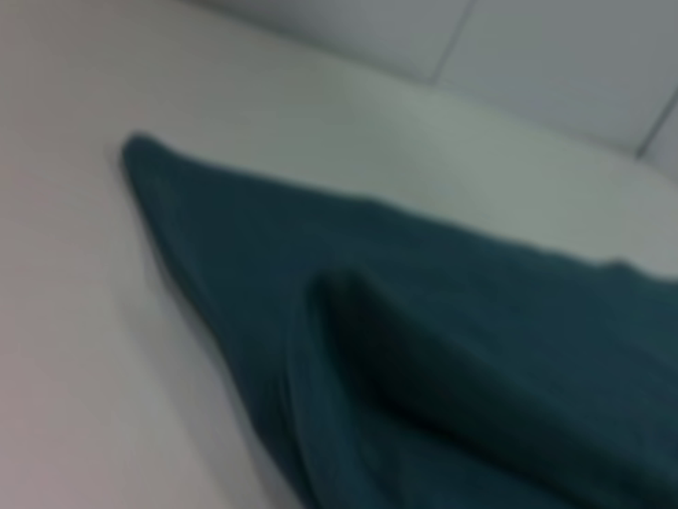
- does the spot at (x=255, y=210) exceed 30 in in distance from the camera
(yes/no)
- no
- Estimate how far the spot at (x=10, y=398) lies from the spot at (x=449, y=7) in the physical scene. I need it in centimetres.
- Approximately 82.0 cm.
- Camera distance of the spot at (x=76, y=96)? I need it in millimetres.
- About 532 mm.
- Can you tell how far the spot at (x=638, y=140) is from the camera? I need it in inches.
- That's 48.4 in.
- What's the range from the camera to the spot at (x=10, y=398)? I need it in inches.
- That's 11.1 in.
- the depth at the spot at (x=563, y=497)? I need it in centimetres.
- The camera is 36.5 cm from the spot at (x=563, y=497).
